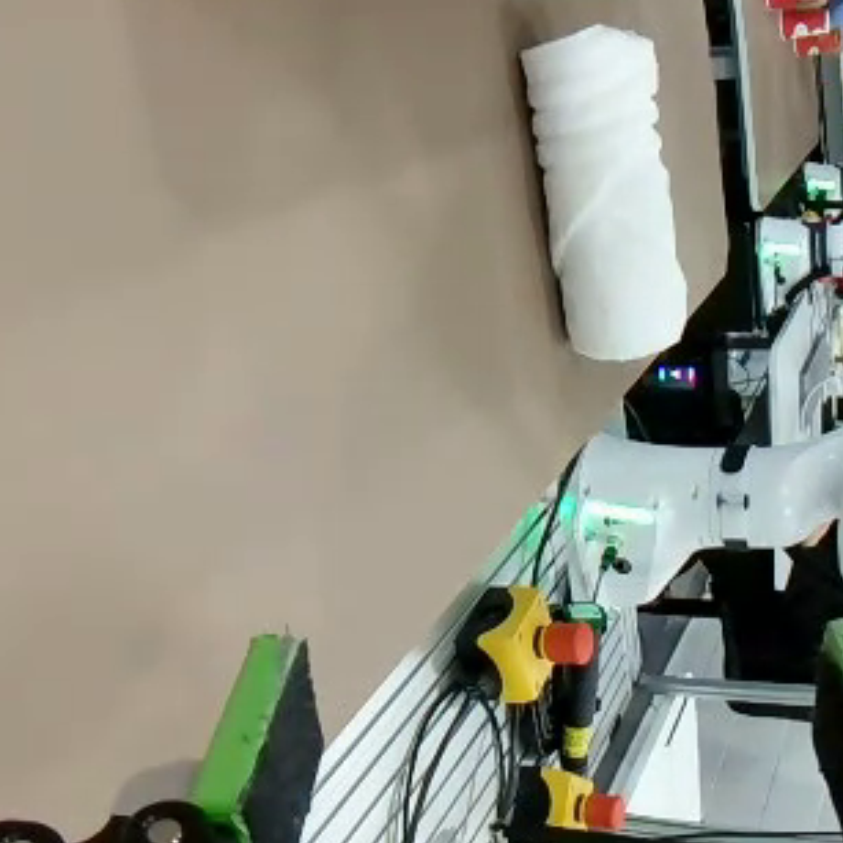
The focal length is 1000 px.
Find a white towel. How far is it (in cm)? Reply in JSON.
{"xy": [608, 193], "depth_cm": 59.5}
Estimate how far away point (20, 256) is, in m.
0.262
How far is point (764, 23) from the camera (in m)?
2.107
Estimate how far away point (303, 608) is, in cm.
39.4
